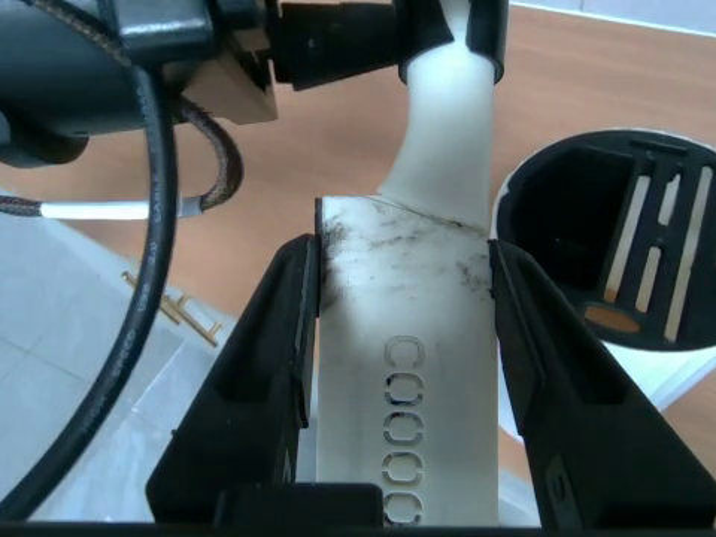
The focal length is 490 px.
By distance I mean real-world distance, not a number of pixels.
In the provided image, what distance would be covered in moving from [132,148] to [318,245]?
0.68 meters

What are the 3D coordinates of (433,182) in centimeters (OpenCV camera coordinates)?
(2.1, -2.4, 13.5)

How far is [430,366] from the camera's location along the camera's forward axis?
12.4cm

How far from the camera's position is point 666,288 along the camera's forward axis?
0.24 metres

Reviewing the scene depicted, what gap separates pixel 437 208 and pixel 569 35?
2.264 ft

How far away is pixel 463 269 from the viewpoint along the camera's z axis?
13.0cm

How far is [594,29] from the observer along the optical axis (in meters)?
0.66

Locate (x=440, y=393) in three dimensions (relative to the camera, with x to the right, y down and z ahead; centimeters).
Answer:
(2.1, 3.2, 12.3)

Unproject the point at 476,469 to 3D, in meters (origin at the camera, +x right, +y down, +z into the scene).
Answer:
(0.029, 0.049, 0.118)

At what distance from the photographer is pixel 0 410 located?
3.315 ft

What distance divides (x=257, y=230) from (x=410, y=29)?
0.45 meters

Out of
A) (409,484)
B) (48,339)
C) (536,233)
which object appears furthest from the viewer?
(48,339)

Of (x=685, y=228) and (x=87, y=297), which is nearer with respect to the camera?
(x=685, y=228)

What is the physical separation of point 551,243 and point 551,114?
0.39 m

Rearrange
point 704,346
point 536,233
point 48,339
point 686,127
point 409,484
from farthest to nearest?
point 48,339
point 686,127
point 536,233
point 704,346
point 409,484

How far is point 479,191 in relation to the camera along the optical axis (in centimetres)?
13.5

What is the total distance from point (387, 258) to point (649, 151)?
22.2 cm

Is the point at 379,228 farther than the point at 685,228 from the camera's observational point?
No

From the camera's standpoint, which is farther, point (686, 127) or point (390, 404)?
point (686, 127)

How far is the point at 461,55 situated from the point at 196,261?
1.568ft

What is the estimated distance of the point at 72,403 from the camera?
45.30 inches

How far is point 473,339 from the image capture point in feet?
0.41

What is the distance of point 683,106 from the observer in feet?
1.90
